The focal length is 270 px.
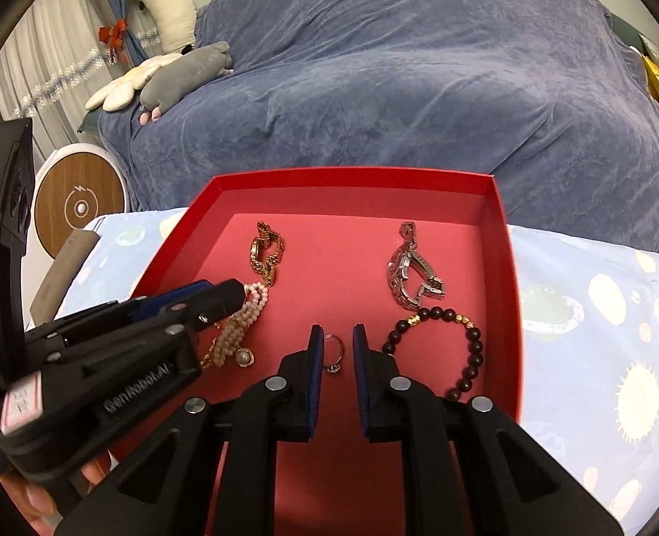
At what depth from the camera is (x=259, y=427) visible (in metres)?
0.06

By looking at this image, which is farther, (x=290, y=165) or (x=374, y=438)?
(x=290, y=165)

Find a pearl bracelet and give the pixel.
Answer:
(249, 310)

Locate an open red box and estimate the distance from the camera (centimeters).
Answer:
(505, 258), 12.2 centimeters

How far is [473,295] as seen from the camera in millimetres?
155

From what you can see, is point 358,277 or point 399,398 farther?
point 358,277

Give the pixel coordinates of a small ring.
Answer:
(335, 353)

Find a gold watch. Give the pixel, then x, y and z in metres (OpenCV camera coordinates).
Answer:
[264, 253], at (-0.054, -0.011, 0.216)

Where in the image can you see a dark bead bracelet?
[474, 349]

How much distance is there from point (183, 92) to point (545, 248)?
113.9 cm

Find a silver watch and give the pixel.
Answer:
(410, 276)

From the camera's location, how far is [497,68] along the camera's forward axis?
0.43 m

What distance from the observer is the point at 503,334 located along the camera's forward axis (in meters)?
0.11

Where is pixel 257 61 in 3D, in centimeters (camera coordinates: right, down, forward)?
(-29.5, -82.2, 80.3)

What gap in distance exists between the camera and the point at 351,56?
60.2 cm

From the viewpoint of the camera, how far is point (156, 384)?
65 mm

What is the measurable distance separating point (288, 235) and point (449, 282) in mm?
134

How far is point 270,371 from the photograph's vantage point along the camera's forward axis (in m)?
0.16

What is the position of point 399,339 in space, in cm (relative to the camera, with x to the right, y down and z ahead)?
(4.1, 4.3, 15.0)

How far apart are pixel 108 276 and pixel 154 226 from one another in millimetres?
94

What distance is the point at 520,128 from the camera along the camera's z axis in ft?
1.33

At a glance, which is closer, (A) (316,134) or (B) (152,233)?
(B) (152,233)

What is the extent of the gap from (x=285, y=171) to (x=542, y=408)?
0.807 feet
